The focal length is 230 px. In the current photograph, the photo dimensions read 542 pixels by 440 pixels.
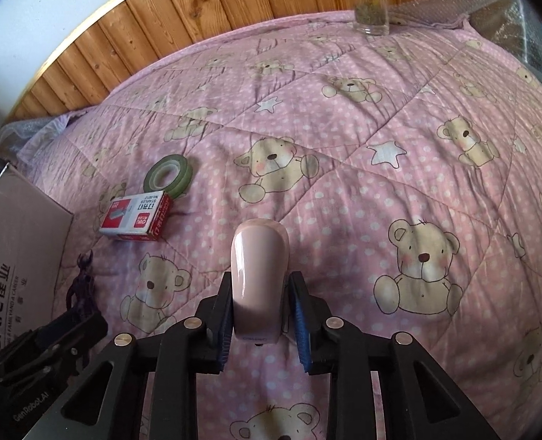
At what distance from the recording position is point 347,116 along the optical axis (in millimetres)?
177

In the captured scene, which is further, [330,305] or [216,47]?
[216,47]

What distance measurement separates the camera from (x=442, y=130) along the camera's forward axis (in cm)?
14.7

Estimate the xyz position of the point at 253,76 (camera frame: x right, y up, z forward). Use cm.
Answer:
(-2.0, 17.9, 25.0)

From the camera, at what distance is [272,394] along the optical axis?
0.315 ft

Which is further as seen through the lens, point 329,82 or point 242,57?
point 242,57

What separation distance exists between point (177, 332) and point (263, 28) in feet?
1.658

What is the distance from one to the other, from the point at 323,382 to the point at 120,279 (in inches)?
6.38

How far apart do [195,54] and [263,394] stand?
54.1 cm

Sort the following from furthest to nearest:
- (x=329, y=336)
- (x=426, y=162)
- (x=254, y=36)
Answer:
(x=254, y=36), (x=426, y=162), (x=329, y=336)

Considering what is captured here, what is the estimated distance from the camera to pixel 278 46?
0.970ft

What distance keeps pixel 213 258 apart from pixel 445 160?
0.596ft

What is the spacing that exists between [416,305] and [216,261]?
12.0 cm

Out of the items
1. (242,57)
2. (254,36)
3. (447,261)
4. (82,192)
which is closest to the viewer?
(447,261)

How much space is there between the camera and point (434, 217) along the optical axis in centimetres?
11.9

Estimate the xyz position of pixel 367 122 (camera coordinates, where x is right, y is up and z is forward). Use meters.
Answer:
(0.080, 0.080, 0.168)

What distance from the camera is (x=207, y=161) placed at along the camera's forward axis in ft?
0.618

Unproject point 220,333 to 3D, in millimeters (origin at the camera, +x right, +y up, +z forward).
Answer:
(-18, -40, 74)

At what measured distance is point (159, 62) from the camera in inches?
15.60

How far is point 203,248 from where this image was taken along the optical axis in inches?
5.86

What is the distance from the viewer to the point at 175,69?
365 mm

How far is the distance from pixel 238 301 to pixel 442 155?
17.1 cm

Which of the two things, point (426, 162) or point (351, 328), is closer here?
point (351, 328)
